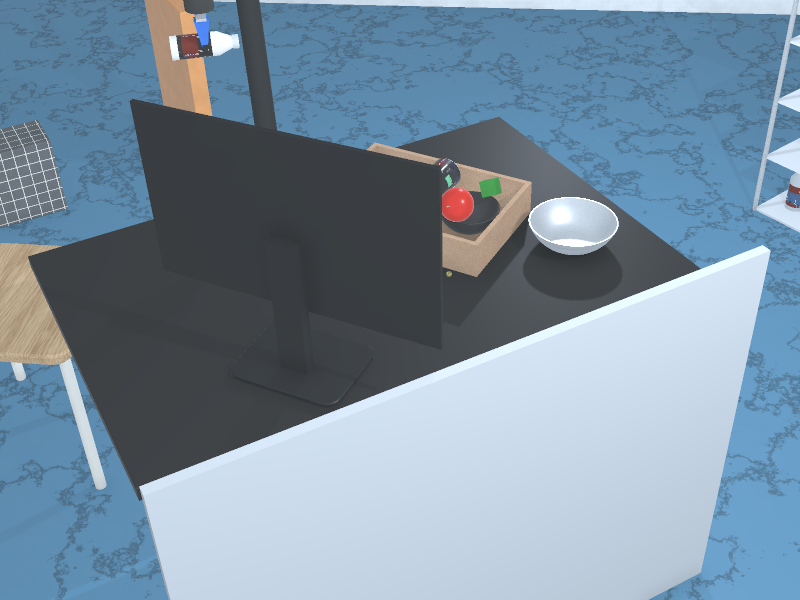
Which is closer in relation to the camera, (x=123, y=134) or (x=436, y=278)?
(x=436, y=278)

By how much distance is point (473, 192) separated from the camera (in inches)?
89.75

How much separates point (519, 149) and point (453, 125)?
1.75 m

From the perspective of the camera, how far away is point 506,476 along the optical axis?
1.93 meters

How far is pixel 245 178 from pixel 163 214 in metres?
0.22

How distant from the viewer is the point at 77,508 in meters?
2.72

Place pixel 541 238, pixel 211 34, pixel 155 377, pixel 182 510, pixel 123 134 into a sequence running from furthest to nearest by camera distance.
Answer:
pixel 123 134
pixel 211 34
pixel 541 238
pixel 155 377
pixel 182 510

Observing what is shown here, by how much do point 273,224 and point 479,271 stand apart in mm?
523

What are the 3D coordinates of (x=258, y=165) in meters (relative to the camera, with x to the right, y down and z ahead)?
(-0.222, -0.211, 1.699)

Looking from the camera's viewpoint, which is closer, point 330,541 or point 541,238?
point 330,541

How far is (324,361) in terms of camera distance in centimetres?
192.4

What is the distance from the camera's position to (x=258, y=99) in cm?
210.9

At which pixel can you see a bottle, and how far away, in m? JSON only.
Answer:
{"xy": [195, 48], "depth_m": 2.295}

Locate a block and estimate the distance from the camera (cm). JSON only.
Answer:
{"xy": [490, 187], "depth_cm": 223.1}

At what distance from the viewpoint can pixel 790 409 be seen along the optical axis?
2920 millimetres

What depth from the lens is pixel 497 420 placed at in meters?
1.83

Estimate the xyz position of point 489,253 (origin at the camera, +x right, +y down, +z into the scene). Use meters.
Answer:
(0.178, -0.093, 2.152)

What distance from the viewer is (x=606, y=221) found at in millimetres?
2207

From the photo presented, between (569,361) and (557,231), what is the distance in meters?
0.47
